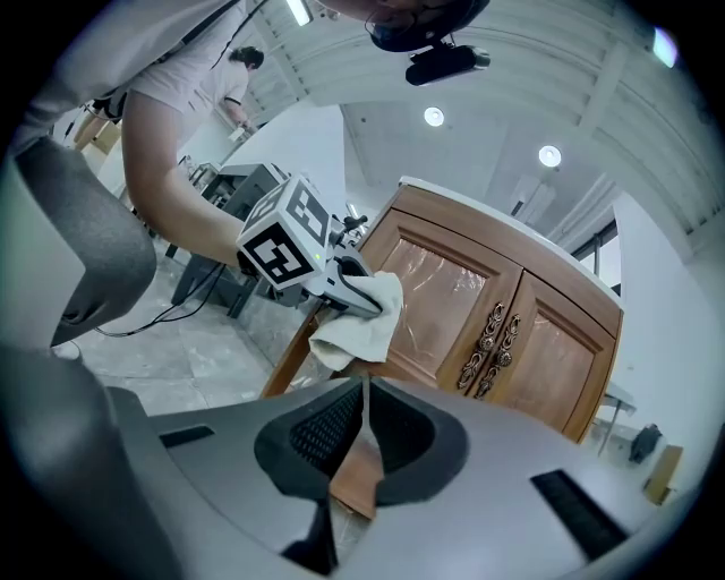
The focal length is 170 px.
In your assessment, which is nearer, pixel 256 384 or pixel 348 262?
pixel 348 262

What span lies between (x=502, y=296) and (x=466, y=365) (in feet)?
0.412

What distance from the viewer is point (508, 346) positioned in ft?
0.673

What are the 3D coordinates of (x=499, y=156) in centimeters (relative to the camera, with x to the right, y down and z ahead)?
(349.5, -351.2, 305.2)

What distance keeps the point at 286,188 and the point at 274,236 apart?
1.76 inches

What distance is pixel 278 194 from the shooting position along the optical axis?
0.422ft

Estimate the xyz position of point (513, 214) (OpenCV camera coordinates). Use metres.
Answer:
(4.614, -2.376, 4.026)

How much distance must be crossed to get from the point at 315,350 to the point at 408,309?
0.520 ft

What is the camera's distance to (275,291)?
179mm

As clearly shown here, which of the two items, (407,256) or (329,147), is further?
(329,147)

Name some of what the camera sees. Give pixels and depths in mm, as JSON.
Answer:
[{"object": "cloth", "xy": [359, 323], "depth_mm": 247}, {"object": "ornate metal handles", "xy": [491, 334], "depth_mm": 217}]

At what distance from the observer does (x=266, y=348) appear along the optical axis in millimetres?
784

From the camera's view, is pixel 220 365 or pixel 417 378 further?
pixel 220 365

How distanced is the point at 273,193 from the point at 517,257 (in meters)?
0.372

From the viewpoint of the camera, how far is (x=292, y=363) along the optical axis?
322 mm

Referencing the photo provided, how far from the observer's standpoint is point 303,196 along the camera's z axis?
5.38 inches

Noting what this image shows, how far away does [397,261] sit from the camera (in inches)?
11.91

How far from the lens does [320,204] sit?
0.159 meters
